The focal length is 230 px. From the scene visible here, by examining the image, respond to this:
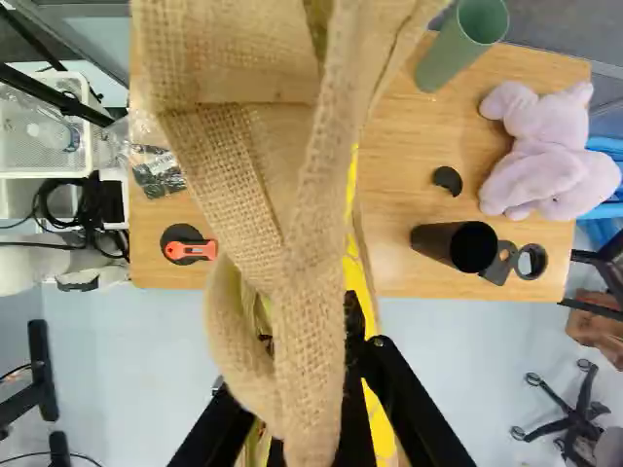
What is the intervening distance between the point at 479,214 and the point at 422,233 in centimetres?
18.1

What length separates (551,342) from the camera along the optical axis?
1.380 m

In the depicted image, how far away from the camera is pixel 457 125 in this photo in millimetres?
521

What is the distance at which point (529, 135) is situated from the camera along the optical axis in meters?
0.448

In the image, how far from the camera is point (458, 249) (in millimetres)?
456

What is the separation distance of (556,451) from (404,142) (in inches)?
93.01

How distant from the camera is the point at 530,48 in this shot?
0.552 metres

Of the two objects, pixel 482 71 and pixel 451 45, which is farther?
pixel 482 71

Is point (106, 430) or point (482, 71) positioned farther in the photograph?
point (106, 430)

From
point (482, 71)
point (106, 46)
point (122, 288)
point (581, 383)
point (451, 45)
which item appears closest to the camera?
point (451, 45)

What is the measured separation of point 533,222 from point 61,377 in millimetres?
2176

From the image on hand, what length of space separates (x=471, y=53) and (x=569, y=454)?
243.5 centimetres

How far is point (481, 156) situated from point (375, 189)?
26.0 centimetres

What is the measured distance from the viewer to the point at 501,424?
4.640 feet

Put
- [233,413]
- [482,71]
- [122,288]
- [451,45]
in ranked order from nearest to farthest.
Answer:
[233,413], [451,45], [482,71], [122,288]

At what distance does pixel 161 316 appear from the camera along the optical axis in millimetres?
1211

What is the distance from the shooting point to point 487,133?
0.527 m

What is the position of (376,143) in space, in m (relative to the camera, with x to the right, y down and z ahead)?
(0.128, -0.222, 0.515)

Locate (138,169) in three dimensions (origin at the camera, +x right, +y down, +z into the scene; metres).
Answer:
(-0.371, -0.153, 0.480)

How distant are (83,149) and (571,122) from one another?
3.396ft

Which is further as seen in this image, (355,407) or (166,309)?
(166,309)

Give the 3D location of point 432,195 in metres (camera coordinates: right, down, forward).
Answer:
(0.263, -0.112, 0.535)

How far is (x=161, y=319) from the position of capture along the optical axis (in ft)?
3.981
